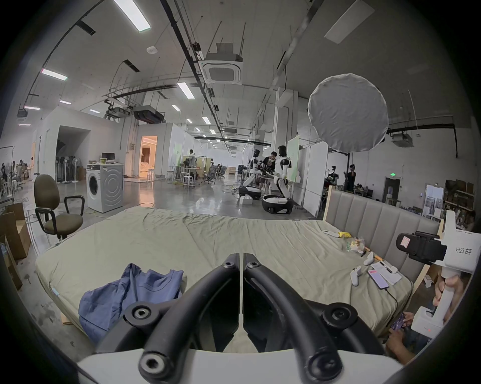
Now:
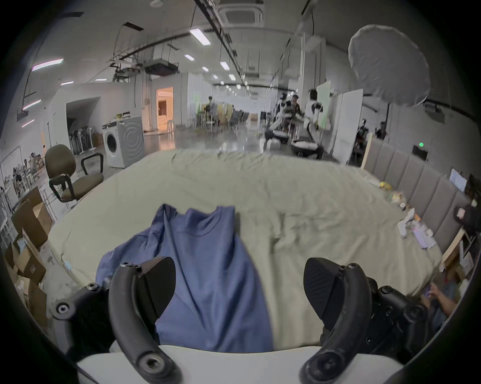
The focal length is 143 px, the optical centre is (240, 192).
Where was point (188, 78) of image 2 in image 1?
[172, 129]
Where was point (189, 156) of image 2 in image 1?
[158, 218]
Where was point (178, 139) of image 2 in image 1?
[157, 190]
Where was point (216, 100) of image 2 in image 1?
[196, 153]
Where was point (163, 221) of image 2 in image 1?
[130, 276]
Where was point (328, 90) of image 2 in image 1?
[298, 144]
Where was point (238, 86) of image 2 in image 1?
[218, 140]
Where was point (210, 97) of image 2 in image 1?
[190, 150]
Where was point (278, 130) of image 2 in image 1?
[251, 186]
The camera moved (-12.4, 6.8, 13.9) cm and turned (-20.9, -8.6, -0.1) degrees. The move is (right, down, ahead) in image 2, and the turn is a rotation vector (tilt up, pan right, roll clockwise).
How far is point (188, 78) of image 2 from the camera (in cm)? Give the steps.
Match in image 1: (172, 129)
Lens distortion: too large to triangulate
Depth by eye: about 500.8 cm
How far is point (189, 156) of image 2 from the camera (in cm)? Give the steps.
Match in image 1: (158, 218)
Lens distortion: too large to triangulate
Depth by eye: about 92.5 cm
